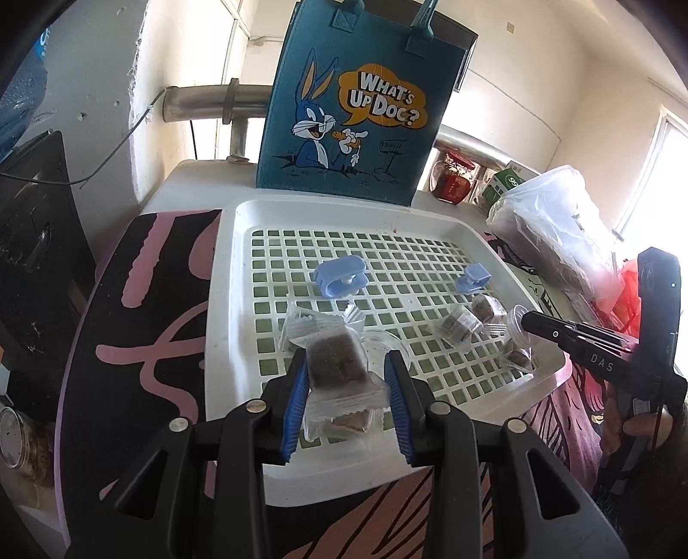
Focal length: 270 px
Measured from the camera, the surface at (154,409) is 117 millimeters away.
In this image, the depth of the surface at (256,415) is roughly 73 millimeters.
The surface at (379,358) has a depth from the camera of 176 millimeters.
